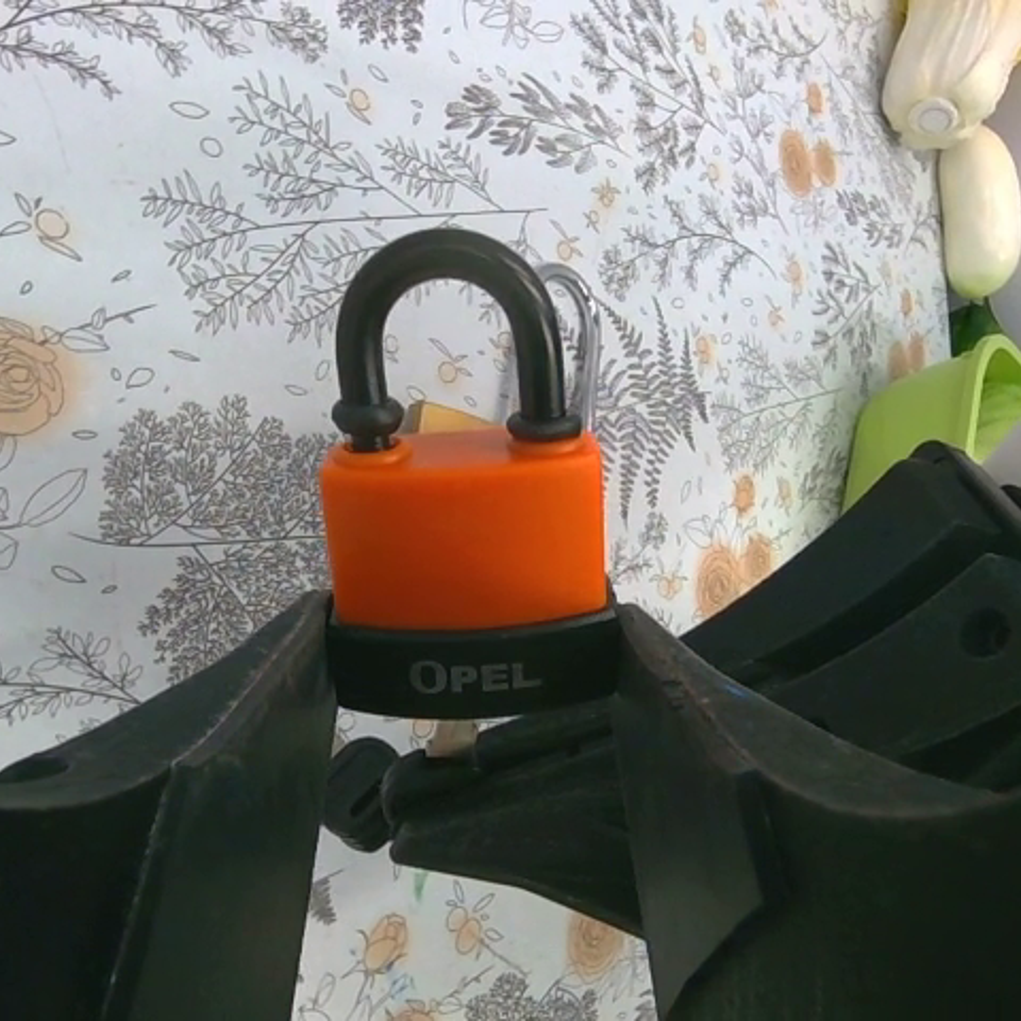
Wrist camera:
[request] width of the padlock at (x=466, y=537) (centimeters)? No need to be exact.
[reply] 4 centimeters
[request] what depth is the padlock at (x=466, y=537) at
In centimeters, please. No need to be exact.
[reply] 12 centimeters
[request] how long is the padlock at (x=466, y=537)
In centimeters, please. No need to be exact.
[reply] 7 centimeters
